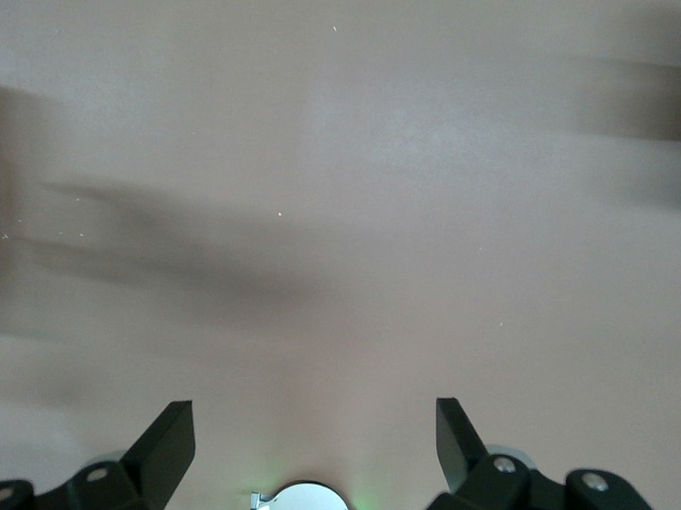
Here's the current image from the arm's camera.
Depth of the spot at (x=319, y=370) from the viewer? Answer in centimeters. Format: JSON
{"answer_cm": 67.9}
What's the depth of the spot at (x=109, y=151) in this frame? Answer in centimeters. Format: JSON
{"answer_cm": 61.6}
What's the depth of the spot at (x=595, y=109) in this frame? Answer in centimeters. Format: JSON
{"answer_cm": 57.8}
